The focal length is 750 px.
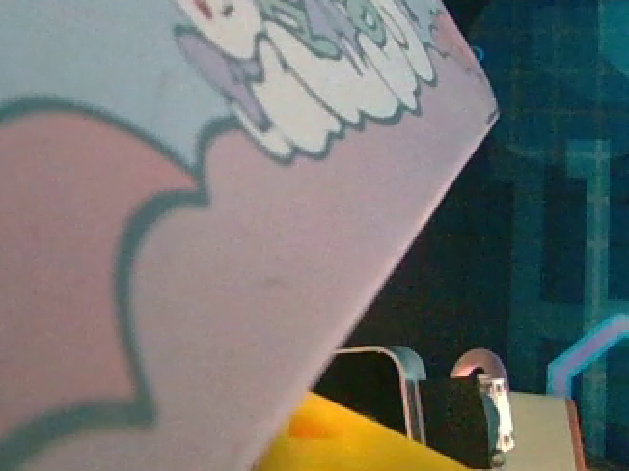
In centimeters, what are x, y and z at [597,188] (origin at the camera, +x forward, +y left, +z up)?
(67.7, -23.7, 4.2)

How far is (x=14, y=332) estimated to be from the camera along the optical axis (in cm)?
5.0

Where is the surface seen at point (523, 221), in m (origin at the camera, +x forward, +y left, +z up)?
(0.686, -0.178, 0.014)

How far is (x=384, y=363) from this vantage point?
0.697ft

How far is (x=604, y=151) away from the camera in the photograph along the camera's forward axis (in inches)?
26.77

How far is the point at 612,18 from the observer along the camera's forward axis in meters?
0.69

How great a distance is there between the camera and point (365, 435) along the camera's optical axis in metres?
0.08

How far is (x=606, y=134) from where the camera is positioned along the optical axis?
681mm

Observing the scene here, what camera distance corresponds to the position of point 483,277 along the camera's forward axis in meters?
0.69

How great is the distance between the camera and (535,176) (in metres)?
0.69

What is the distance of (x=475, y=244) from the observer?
0.69m

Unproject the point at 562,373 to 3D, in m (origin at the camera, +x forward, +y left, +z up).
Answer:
(0.666, -0.200, -0.111)

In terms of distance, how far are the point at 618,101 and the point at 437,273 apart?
21.4 centimetres
